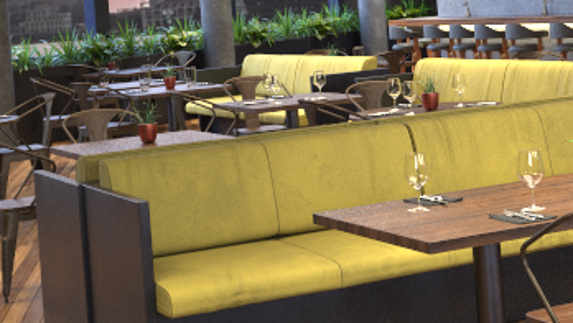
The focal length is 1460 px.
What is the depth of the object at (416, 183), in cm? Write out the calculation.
Endpoints: (417, 150), (417, 211)
True span ≈ 22.0 cm
Span in pixels = 211 - 150 = 61 px
Distance from the camera = focal length · true span / span in pixels = 1460 · 22.0 / 61 = 526.6 cm
